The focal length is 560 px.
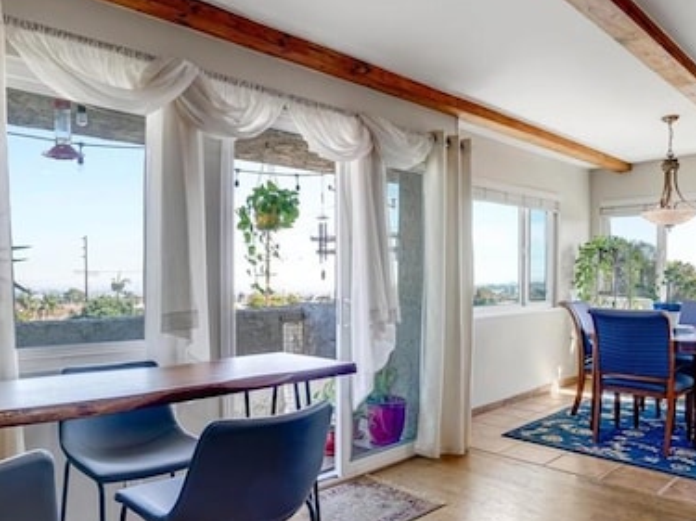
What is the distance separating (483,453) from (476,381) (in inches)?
41.0

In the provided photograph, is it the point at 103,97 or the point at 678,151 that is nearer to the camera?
the point at 103,97

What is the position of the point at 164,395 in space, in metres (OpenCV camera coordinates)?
(-0.51, 0.37, 1.46)

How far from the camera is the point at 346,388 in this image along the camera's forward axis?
3.29 meters

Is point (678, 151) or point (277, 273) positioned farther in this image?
point (678, 151)

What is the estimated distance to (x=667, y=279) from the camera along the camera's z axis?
6.01 m

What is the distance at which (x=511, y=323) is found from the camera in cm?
534

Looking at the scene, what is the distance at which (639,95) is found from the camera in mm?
4109

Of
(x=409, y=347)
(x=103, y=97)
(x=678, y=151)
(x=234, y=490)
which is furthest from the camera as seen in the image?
(x=678, y=151)

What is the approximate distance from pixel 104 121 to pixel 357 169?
1.47 m

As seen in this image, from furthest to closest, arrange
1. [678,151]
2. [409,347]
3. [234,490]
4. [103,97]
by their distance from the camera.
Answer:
1. [678,151]
2. [409,347]
3. [103,97]
4. [234,490]

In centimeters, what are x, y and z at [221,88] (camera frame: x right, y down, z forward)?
(-61, -82, 264)

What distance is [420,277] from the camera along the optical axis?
3922 millimetres

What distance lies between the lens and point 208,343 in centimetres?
252

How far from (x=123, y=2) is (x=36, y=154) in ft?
2.42

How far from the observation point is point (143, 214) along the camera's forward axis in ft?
8.07

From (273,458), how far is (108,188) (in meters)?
1.57

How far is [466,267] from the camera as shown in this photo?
3.93 metres

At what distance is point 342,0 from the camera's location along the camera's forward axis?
2570 mm

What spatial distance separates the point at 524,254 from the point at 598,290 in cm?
116

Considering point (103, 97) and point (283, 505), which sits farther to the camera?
point (103, 97)

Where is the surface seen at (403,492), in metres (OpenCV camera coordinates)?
(0.30, 1.32, 3.13)

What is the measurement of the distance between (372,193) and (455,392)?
4.89ft
